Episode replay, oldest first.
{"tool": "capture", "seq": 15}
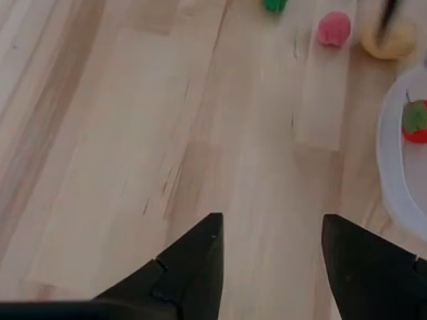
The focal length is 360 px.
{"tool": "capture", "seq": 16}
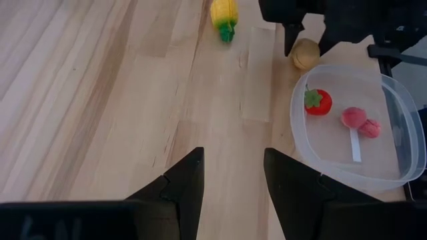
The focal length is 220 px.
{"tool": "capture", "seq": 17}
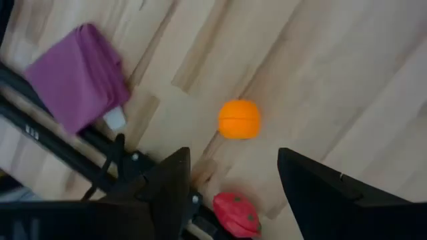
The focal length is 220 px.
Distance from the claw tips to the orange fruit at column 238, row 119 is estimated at 143 millimetres.
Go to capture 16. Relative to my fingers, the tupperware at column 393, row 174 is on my right.
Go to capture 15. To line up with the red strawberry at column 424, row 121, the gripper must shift right.
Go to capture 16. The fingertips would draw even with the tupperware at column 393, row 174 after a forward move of 176 millimetres.
